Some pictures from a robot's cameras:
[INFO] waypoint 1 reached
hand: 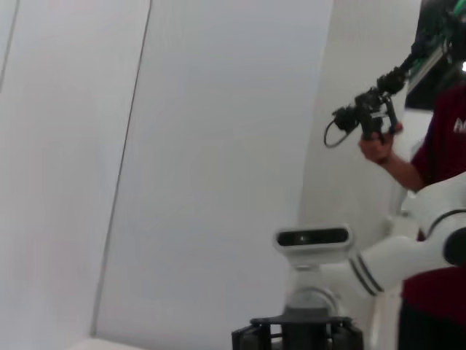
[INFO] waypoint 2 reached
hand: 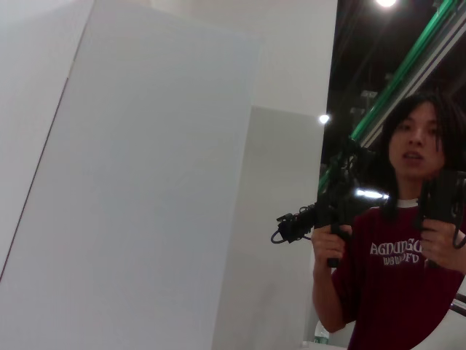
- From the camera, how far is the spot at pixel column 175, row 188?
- The camera is 89.3 cm from the spot at pixel column 175, row 188.
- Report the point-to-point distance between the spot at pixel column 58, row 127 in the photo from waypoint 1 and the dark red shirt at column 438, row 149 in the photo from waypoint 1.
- Roughly 92.2 cm.
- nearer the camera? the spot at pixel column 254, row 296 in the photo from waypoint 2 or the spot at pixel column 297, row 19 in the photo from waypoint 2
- I'd say the spot at pixel column 254, row 296 in the photo from waypoint 2.
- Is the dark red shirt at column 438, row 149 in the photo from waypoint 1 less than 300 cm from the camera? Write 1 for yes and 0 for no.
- 1
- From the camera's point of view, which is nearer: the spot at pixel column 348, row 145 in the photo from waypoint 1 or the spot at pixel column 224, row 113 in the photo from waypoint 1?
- The spot at pixel column 224, row 113 in the photo from waypoint 1 is in front.
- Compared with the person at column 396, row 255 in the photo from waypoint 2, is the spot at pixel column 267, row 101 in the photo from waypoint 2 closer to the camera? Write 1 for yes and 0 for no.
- 0
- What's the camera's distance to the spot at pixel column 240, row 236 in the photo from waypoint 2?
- 205.5 cm from the camera.
